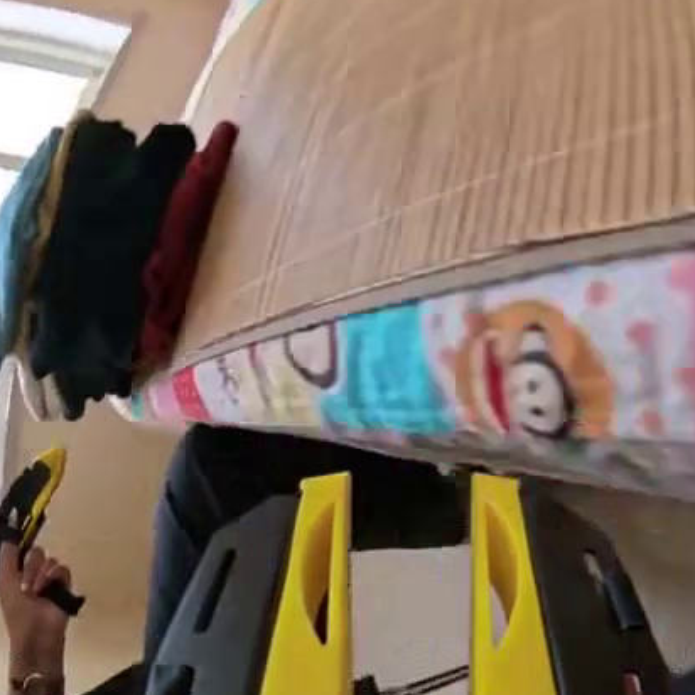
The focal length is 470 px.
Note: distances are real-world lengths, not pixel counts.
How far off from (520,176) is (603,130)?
0.04 m

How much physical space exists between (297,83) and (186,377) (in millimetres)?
323

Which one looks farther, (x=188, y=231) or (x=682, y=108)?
(x=188, y=231)

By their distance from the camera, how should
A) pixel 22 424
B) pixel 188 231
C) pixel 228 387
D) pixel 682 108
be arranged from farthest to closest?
pixel 22 424
pixel 188 231
pixel 228 387
pixel 682 108

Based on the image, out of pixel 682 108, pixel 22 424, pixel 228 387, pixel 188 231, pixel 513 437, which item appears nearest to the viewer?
pixel 682 108

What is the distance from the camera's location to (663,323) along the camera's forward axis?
0.13 meters

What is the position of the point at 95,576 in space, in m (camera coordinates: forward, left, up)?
(1.364, 0.887, -0.709)

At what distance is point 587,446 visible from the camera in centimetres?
15.7

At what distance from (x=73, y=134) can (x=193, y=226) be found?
21.5 cm

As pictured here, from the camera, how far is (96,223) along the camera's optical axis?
0.57 meters

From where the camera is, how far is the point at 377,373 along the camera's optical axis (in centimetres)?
23.0

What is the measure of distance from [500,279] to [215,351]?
302mm

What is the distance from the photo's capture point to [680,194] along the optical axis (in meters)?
0.12

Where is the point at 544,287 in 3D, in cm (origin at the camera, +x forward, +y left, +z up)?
(16.0, -6.8, 2.4)

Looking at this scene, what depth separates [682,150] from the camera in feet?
0.41

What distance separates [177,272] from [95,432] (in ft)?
3.65

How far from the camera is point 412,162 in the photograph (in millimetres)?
246

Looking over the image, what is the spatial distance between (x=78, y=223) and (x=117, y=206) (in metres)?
0.05

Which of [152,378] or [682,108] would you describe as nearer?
[682,108]

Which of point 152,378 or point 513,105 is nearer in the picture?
point 513,105

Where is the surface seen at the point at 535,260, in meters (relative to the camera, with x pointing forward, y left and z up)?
(0.163, -0.065, 0.033)

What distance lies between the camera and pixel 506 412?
0.577 feet

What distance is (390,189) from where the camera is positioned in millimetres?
257
